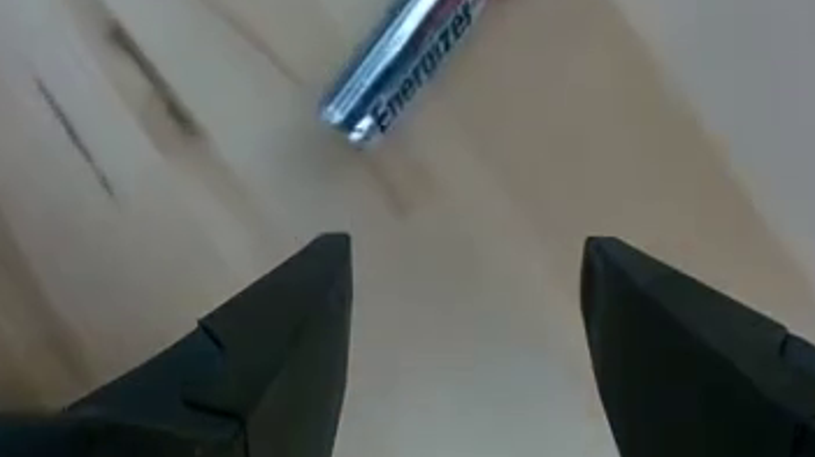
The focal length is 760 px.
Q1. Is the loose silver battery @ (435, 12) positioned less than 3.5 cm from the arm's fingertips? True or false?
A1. false

